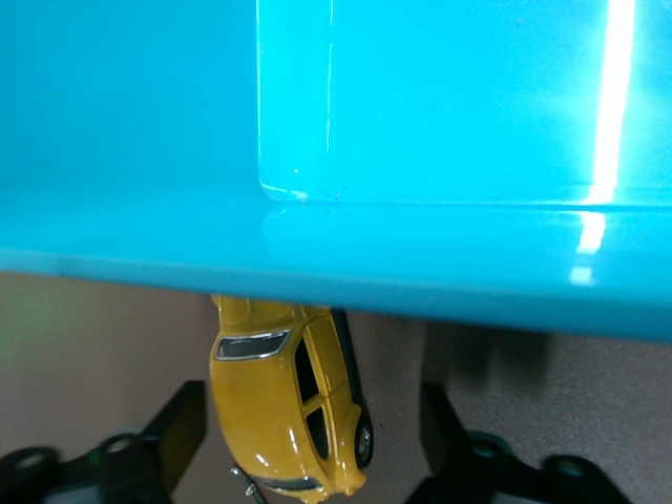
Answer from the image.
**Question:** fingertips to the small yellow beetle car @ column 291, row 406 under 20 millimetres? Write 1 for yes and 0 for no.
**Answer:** 0

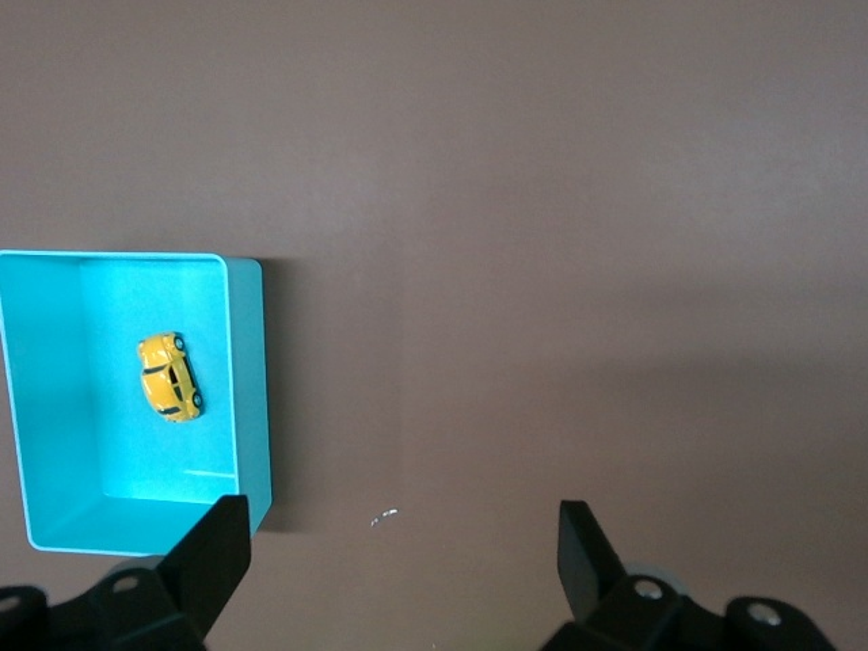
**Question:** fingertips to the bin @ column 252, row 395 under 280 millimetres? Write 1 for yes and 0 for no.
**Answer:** 0

